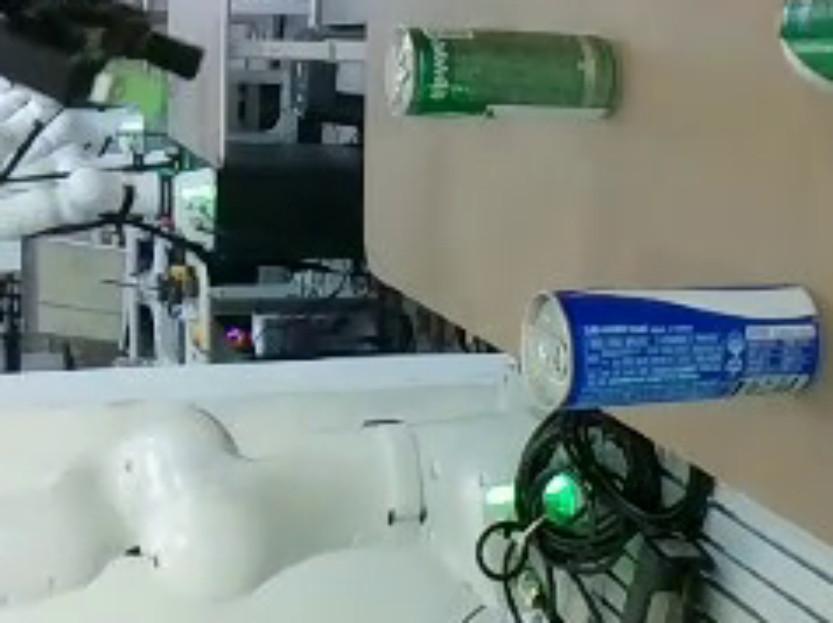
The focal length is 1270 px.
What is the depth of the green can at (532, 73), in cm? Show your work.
Physical size: about 13.5 cm
Endpoints: (393, 73), (617, 73)
Size in the image = 617 - 393 = 224 px
Distance from the camera = focal length * physical size / size in the image = 1270 * 13.5 / 224 = 76.5 cm
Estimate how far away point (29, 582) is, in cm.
100.2
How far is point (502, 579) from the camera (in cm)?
108.9
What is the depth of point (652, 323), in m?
0.542
